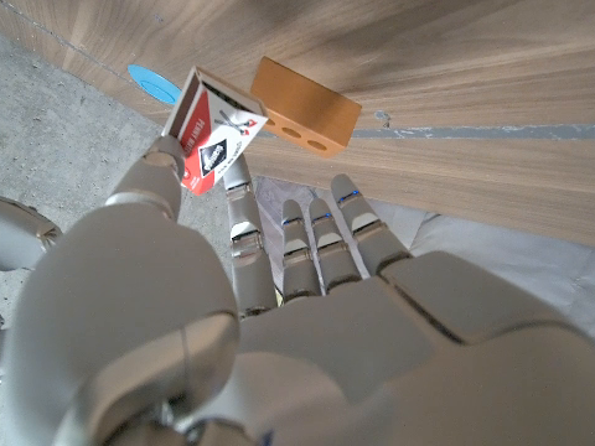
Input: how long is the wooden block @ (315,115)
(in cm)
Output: 10 cm, roughly.
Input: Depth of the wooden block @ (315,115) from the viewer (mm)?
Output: Somewhere near 251 mm.
